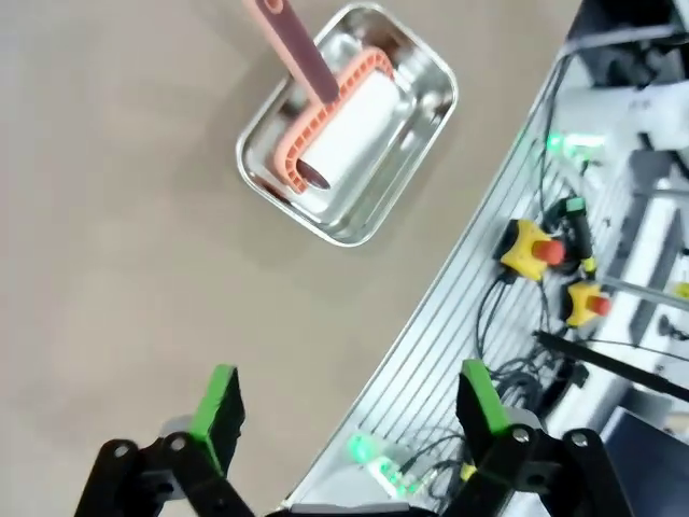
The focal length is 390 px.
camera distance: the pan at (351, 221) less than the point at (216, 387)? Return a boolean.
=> False
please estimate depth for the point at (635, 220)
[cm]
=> 77.9 cm from the camera.
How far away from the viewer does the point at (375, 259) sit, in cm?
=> About 37.5 cm from the camera.
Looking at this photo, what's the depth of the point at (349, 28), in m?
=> Estimated at 0.295 m.
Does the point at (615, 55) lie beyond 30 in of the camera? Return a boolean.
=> True
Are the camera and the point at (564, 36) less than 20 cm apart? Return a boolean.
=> False
